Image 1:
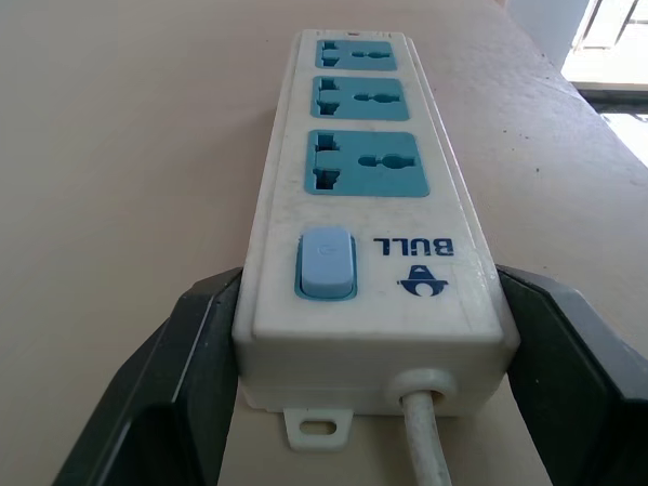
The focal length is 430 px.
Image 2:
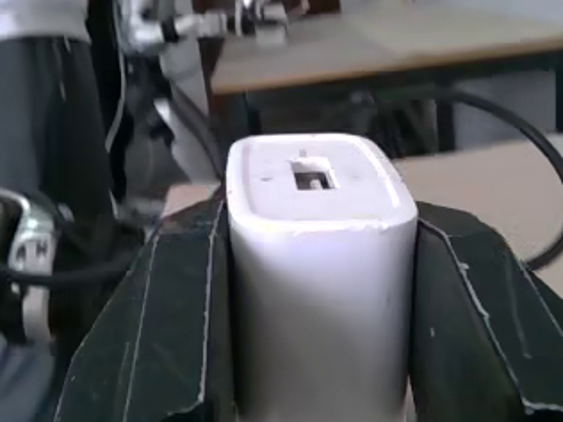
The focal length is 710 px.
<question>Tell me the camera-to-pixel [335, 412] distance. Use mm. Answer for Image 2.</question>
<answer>about 91 millimetres</answer>
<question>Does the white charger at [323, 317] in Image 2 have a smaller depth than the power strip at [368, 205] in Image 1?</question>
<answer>yes</answer>
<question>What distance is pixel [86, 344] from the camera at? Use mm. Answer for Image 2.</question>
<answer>about 65 millimetres</answer>
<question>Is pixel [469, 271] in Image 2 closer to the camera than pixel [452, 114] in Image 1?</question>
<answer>yes</answer>
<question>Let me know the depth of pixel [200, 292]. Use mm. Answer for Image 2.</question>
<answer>about 70 millimetres</answer>
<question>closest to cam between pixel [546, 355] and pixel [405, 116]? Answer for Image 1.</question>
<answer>pixel [546, 355]</answer>
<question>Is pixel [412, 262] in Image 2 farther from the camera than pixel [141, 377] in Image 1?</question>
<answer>yes</answer>
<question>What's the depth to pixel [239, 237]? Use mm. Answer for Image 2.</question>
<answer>about 82 millimetres</answer>
